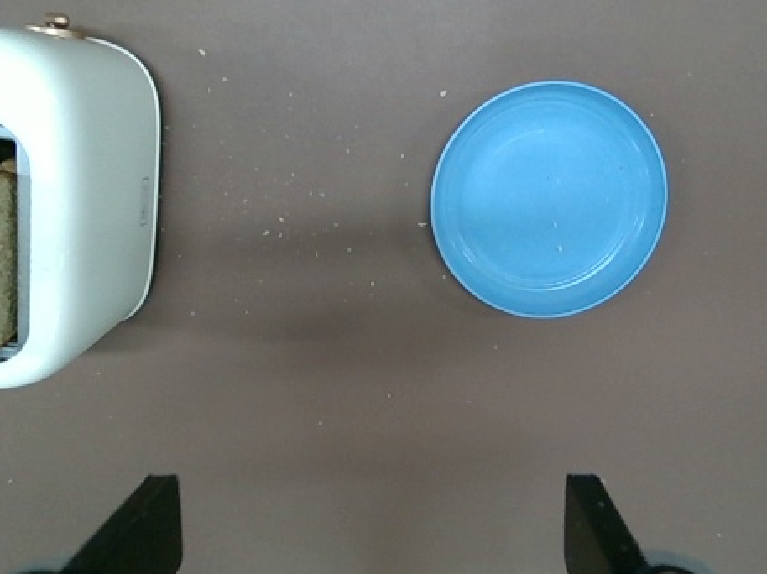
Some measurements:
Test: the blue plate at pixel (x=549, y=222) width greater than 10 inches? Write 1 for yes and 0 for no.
0

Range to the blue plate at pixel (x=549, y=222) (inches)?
Approximately 22.0 inches

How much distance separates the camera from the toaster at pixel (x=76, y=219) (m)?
Approximately 0.396 metres

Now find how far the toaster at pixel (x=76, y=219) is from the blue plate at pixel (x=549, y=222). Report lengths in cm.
Approximately 36.2 centimetres

